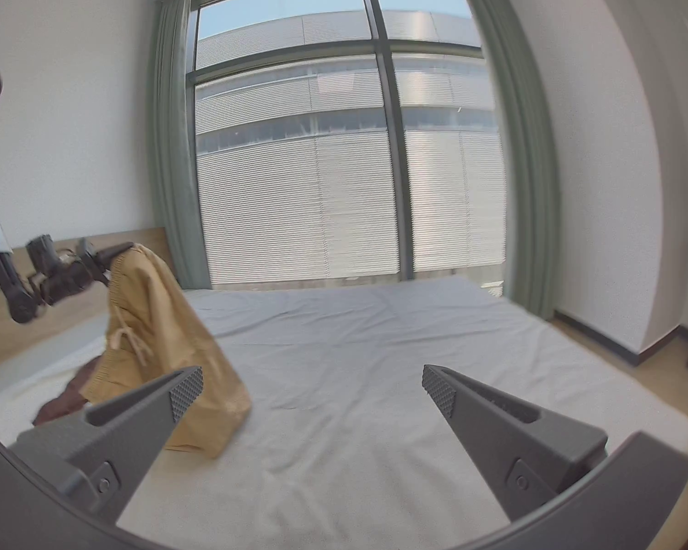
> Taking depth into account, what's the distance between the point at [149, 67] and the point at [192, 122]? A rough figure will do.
I'd say 63 centimetres.
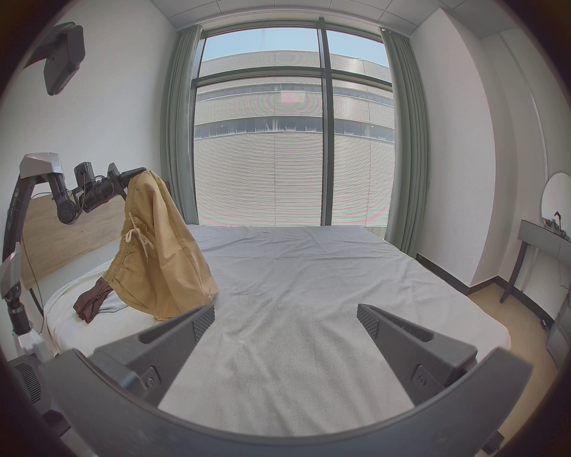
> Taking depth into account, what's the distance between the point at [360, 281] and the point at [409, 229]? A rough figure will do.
I'd say 128 centimetres.
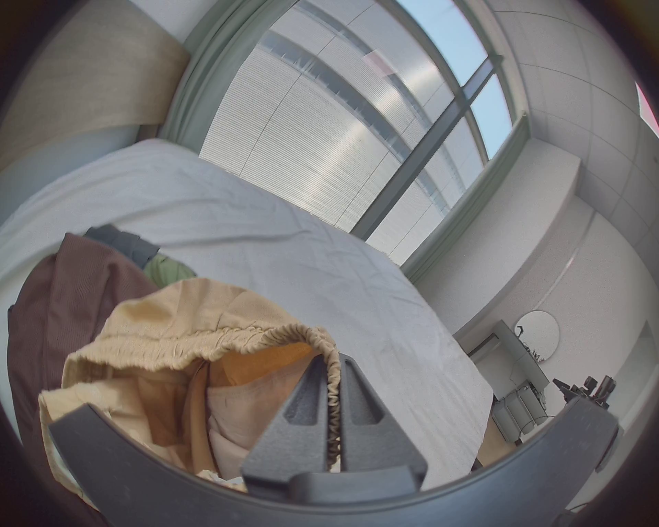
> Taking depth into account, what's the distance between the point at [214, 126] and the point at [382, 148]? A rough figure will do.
I'd say 116 centimetres.
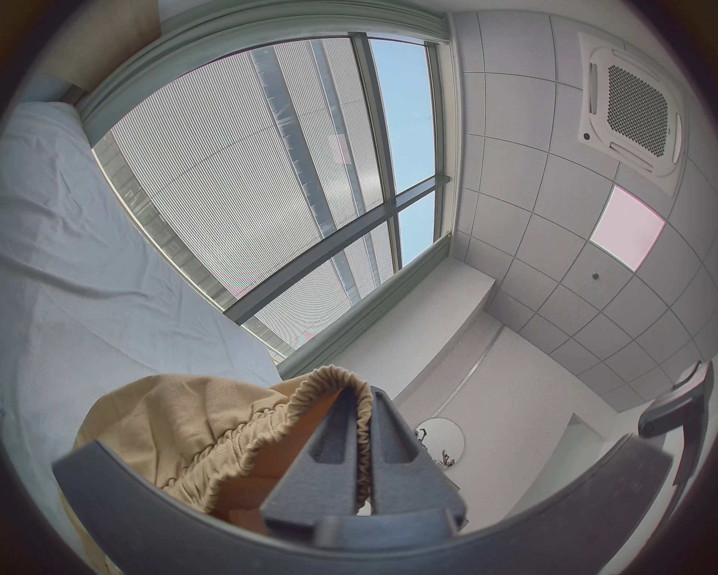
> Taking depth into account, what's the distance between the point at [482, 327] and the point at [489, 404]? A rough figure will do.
I'd say 115 centimetres.
